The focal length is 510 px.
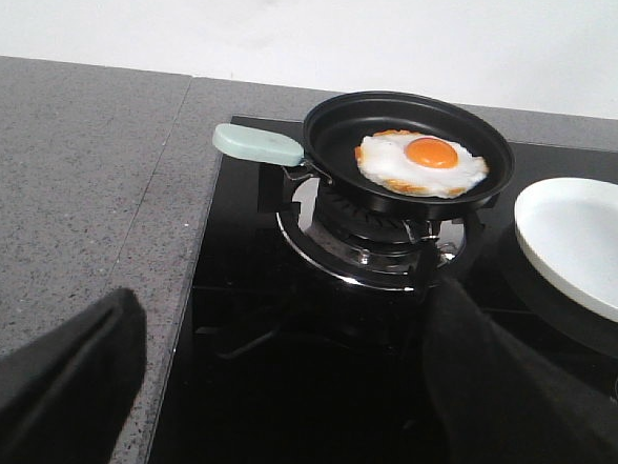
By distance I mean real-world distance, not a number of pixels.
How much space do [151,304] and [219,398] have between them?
9.1 cm

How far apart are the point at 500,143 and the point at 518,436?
1.208 ft

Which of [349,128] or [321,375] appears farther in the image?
[349,128]

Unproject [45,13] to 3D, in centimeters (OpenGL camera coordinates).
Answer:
(-31.2, 25.9, -60.1)

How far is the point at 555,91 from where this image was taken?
2.241 ft

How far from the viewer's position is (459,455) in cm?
9.7

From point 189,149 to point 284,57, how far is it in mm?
202

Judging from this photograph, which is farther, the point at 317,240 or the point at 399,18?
the point at 399,18

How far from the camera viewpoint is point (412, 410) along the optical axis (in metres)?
0.323

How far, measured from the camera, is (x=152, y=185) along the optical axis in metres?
0.472

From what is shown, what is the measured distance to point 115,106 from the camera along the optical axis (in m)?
0.573

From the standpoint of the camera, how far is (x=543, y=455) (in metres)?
0.077

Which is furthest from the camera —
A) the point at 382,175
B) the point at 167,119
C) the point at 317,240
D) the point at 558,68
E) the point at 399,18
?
the point at 558,68

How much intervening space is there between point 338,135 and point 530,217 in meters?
0.192

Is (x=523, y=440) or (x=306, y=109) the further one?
(x=306, y=109)

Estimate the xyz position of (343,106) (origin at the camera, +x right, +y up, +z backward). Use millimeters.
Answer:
(30, 109, -445)

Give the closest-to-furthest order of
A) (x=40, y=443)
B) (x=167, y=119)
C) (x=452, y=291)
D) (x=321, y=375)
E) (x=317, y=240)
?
(x=40, y=443), (x=452, y=291), (x=321, y=375), (x=317, y=240), (x=167, y=119)

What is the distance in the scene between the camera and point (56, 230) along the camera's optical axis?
1.353 ft

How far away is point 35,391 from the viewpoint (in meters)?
0.072

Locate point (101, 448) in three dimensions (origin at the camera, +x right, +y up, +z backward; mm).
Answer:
(-36, -37, -90)

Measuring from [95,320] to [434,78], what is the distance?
2.124ft

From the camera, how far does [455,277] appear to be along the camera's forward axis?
1.340ft

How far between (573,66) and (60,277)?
0.638m
